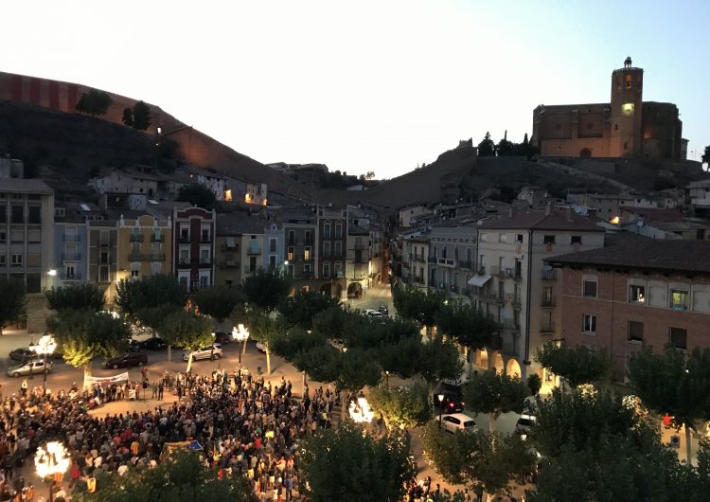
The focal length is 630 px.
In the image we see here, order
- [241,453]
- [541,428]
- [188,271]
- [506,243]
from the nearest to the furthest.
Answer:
[541,428] < [241,453] < [506,243] < [188,271]

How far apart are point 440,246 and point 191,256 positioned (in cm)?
2237

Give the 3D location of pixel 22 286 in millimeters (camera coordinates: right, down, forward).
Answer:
(-22256, 2374, 42156)

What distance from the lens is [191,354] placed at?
3512 cm

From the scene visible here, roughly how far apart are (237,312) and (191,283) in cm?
1420

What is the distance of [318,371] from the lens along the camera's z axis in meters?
28.7

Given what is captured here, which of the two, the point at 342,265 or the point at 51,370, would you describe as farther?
the point at 342,265

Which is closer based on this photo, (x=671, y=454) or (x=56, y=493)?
(x=671, y=454)

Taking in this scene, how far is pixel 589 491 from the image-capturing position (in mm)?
12047

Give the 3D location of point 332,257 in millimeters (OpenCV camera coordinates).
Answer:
(-2323, 643, 65812)

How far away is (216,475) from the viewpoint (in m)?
13.0

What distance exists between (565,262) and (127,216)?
38.3 metres

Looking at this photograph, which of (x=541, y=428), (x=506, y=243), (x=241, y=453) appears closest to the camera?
(x=541, y=428)

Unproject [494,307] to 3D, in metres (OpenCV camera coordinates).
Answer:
(8.60, 3.47, 38.81)

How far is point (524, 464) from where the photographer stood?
16.8 metres

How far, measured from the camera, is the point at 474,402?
23.9 meters

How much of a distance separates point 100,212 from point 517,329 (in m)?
37.3

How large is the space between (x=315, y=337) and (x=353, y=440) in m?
18.1

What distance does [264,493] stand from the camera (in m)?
19.5

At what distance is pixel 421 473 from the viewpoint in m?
22.0

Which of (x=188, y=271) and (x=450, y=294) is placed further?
(x=188, y=271)

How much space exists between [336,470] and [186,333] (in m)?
21.8

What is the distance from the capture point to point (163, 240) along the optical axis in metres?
55.0
